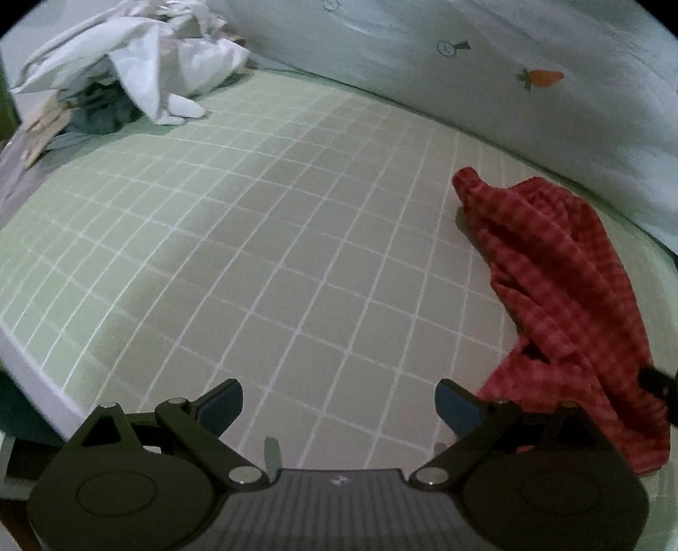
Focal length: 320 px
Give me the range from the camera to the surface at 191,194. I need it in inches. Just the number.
11.4
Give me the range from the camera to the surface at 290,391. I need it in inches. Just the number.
7.9
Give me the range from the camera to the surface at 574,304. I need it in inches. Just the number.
8.6
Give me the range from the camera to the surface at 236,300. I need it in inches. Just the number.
9.1
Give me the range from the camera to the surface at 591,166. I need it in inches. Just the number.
13.6
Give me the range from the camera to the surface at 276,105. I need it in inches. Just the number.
16.0
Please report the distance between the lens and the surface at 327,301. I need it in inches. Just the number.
9.4
